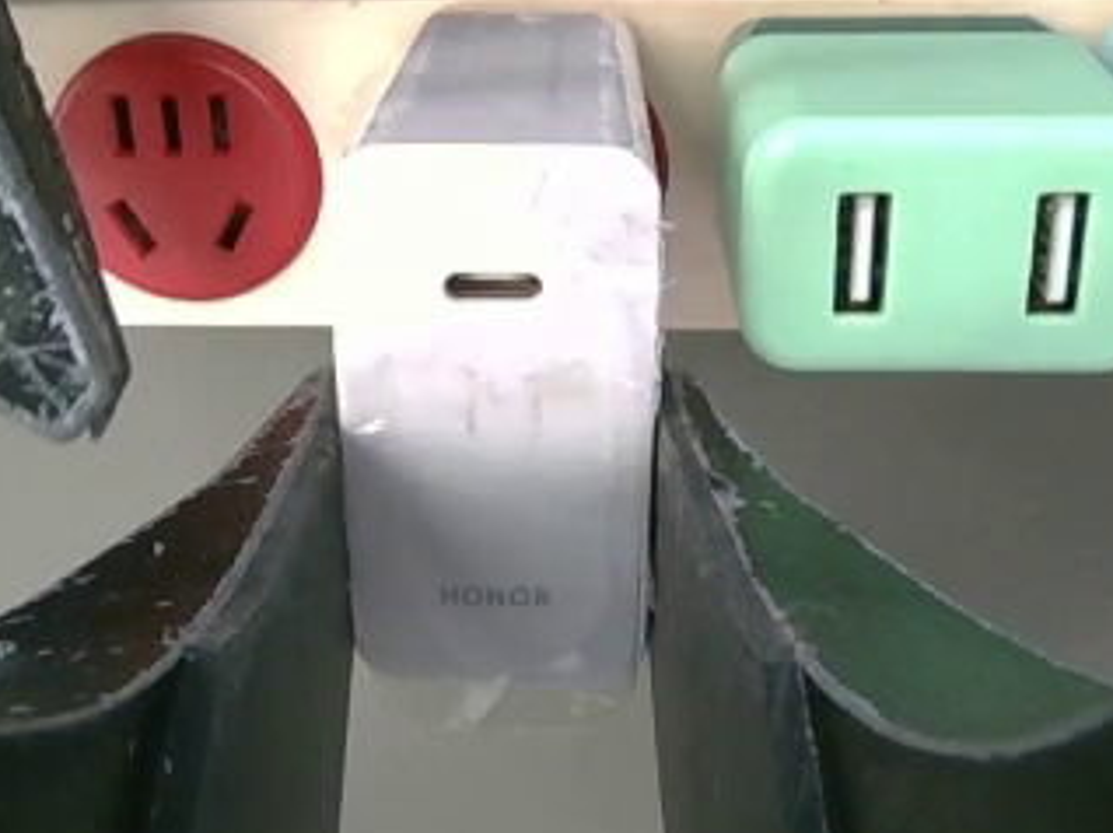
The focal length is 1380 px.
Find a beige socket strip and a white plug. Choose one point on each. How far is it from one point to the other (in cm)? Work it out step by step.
Beige socket strip: pixel (327, 22), depth ≈ 17.0 cm
White plug: pixel (491, 229), depth ≈ 11.9 cm
Offset across the image ≈ 3.4 cm
Depth offset = 17.0 - 11.9 = 5.1 cm
Straight-line distance = √(offset across the image² + depth offset²) = √(3.4² + 5.1²) = 6.1 cm
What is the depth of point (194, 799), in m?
0.07
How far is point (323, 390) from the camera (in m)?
0.14
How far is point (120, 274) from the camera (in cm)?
18.2
